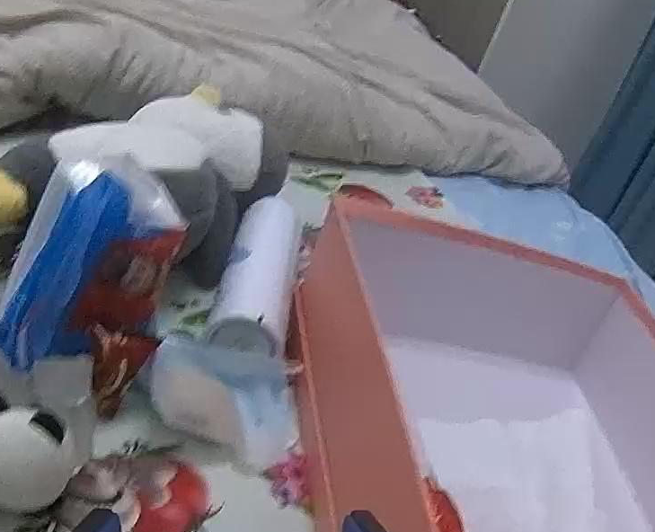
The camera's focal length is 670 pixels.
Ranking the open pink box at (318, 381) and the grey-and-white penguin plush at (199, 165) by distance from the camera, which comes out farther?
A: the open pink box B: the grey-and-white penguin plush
B
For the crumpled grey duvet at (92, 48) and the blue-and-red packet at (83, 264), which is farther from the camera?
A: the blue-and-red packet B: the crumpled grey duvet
B
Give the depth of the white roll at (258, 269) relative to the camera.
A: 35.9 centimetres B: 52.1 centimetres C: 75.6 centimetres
B
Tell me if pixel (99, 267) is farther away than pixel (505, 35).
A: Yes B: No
B
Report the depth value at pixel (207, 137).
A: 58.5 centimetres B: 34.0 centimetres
A
